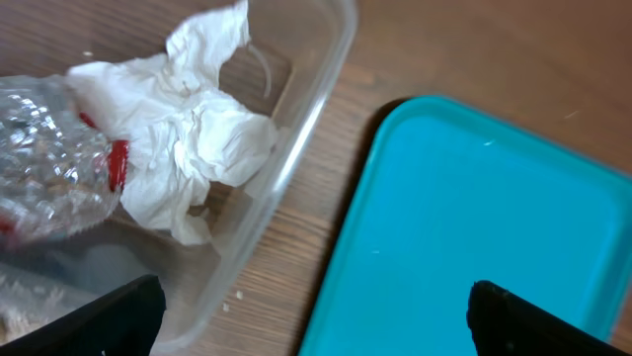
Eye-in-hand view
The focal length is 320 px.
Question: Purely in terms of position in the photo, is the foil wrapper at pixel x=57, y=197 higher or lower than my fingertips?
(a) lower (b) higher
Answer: b

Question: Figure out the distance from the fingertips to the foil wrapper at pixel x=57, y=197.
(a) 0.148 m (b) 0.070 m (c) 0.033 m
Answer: a

